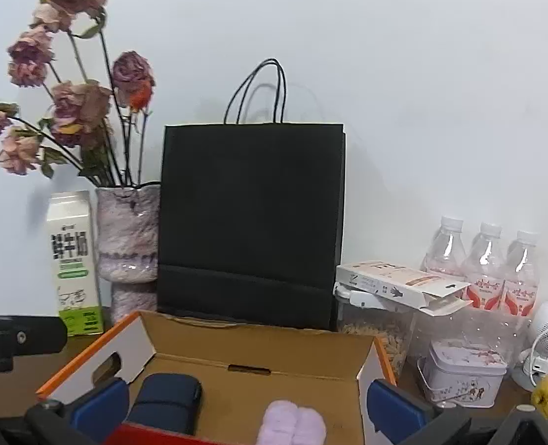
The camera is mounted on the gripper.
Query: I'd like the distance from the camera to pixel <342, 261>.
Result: 55.4 cm
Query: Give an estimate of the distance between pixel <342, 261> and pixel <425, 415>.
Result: 47.2 cm
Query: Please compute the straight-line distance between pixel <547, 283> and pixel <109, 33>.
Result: 89.7 cm
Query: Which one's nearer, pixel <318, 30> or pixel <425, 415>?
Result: pixel <425, 415>
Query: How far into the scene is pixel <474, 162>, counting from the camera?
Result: 48.2 cm
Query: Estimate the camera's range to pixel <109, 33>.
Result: 61.4 cm
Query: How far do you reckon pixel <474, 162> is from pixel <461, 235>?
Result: 11.2 cm
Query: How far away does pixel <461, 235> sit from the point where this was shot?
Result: 49.9 cm
